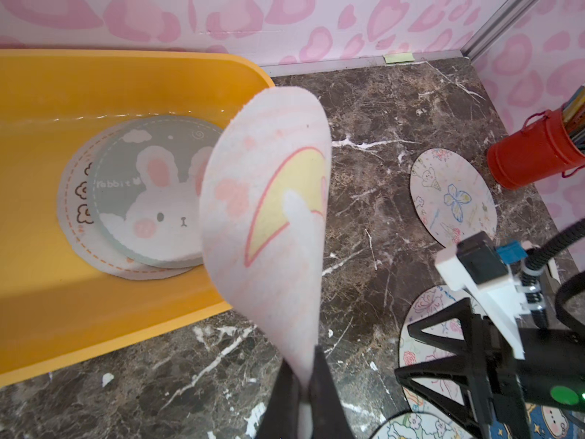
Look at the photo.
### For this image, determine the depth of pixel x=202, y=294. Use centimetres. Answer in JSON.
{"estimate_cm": 26.7}

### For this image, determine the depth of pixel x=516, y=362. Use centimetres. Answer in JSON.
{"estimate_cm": 18.2}

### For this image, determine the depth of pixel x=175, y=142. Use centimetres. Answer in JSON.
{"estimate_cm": 29.9}

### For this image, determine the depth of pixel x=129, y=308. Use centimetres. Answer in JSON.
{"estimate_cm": 25.1}

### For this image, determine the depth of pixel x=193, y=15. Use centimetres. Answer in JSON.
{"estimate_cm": 30.1}

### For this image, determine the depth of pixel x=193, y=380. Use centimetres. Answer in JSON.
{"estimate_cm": 25.6}

